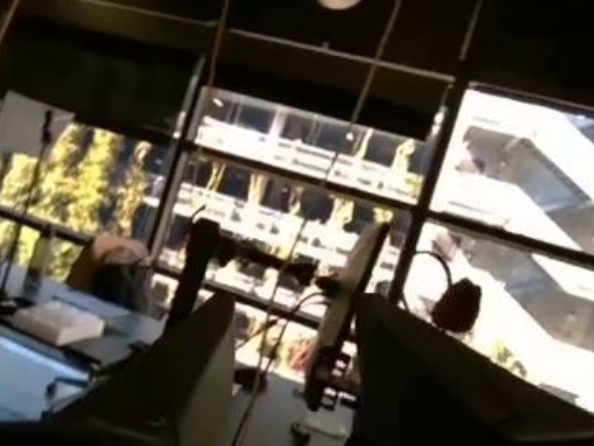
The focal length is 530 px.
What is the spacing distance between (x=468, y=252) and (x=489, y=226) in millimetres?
201

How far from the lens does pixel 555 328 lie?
10.692ft

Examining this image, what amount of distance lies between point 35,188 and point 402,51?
265.5 cm

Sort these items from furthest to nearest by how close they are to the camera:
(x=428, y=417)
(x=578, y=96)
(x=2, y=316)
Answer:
(x=578, y=96), (x=2, y=316), (x=428, y=417)

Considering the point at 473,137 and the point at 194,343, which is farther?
the point at 473,137

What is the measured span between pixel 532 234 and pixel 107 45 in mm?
3004

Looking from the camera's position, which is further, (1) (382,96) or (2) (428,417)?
(1) (382,96)

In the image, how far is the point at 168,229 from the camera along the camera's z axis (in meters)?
3.554

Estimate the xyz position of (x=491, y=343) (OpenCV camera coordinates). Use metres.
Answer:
(1.169, 0.731, 3.337)

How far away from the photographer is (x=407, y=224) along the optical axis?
3.391 m

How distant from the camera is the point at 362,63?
339.5 centimetres

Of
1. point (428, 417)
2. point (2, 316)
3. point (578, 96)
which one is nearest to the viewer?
point (428, 417)

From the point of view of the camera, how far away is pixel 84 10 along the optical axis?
3550 mm

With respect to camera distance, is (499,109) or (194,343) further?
(499,109)

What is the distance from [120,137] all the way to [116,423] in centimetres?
377.2

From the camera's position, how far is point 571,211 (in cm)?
324.1

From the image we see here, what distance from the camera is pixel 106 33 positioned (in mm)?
3589

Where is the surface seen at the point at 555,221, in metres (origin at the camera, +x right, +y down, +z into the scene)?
(1.506, -0.009, 3.259)

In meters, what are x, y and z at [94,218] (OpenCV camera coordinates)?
(-1.417, -0.034, 3.608)

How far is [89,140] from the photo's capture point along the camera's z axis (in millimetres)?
3602

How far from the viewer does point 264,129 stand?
3.528 meters

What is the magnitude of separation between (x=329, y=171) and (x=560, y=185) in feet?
4.429

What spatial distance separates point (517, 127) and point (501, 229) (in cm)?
61.6
